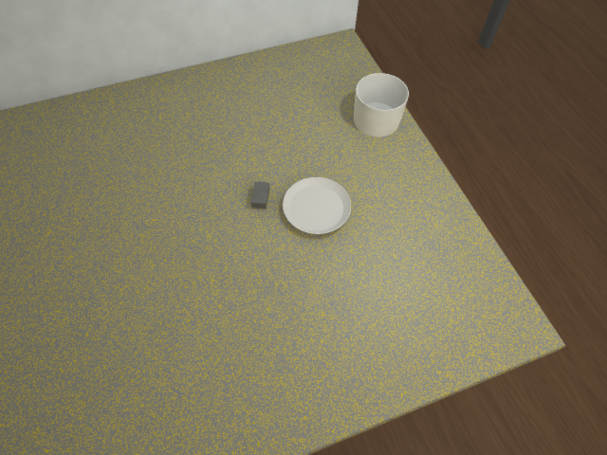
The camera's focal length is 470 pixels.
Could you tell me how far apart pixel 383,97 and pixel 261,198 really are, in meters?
0.39 meters

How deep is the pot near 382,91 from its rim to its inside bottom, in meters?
0.08 meters

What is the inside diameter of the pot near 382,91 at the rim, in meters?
0.11 meters

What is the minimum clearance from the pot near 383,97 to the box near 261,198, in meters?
0.25 meters

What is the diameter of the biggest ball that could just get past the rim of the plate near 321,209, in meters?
0.13 meters

